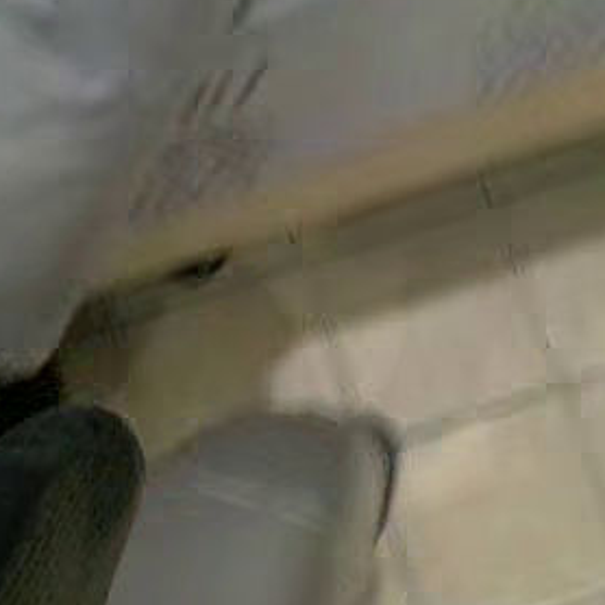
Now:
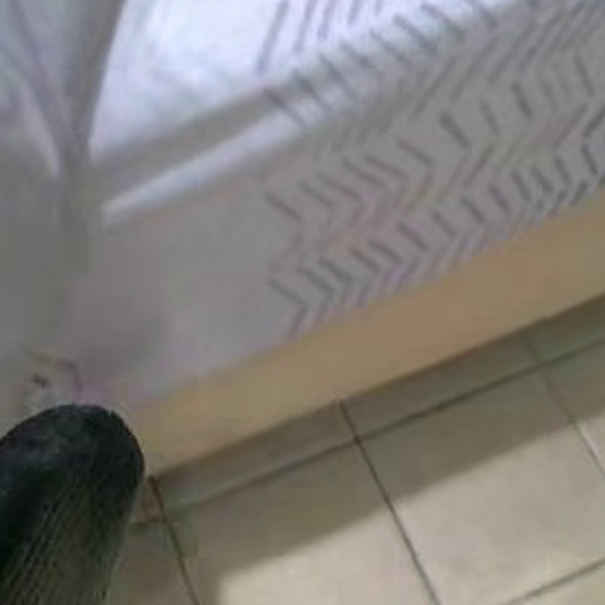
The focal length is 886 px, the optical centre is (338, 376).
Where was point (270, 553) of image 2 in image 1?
[401, 304]
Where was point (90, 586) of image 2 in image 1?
on the gripper
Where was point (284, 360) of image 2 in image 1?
[462, 124]
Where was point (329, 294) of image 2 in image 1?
[527, 62]
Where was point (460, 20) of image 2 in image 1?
out of view
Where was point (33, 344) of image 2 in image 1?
[253, 99]
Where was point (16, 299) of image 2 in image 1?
[250, 53]
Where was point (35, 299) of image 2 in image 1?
[266, 54]
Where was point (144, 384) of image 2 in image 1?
[337, 141]
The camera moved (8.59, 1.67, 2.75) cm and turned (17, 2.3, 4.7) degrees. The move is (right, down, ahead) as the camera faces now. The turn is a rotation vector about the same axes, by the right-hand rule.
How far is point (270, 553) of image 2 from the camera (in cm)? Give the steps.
Same point in image 1: (401, 304)
Lens distortion: small
With the camera's turn undone = (401, 304) rotated by (-17, -2.3, -4.7) degrees = (371, 566)
Disparity in x = 371 - 270 = 101 px
Pixels from centre = 371 - 338 = 33 px
Depth = (focal length · move right - pixels from centre · move ahead) / disparity = (886 · 8.59 - 33 · 2.75) / 101 = (7610.74 - 90.75) / 101 = 7519.99 / 101 = 74.5 cm
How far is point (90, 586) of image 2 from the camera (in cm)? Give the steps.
Same point in image 1: it moves with the camera, so can't triangulate
Estimated depth ≈ 8.9 cm
